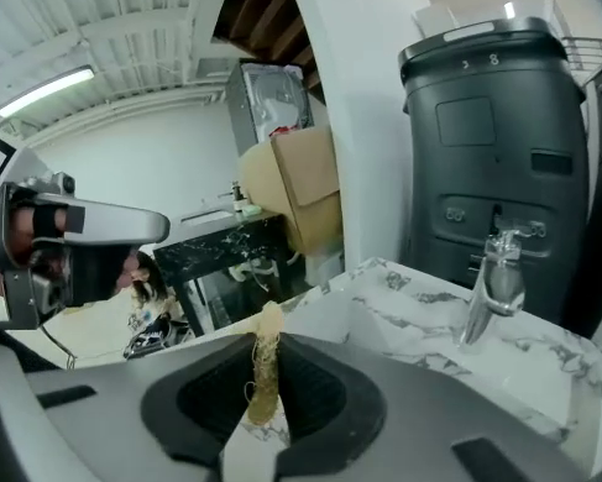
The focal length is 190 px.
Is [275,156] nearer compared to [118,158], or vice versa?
[275,156]

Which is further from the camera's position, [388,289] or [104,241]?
[388,289]

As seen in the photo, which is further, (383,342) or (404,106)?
(404,106)

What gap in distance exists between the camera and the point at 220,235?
607 millimetres

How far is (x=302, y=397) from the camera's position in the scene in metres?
0.078

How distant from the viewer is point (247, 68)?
108.6 cm

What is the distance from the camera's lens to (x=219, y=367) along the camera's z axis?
65mm

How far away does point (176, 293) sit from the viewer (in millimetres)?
555

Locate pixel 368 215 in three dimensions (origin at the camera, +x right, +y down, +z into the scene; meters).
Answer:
(0.264, -0.097, 0.718)

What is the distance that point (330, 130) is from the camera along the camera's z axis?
0.659m

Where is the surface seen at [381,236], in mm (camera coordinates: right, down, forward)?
(345, -18, 793)

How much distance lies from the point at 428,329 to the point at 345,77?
0.751 m

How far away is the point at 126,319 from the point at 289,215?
194.6cm

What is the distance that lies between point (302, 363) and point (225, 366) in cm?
3.5

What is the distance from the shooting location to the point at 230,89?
131.1 cm

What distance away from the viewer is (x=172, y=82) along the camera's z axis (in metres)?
1.913

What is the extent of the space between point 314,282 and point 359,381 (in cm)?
114.5

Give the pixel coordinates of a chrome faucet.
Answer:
[490, 283]
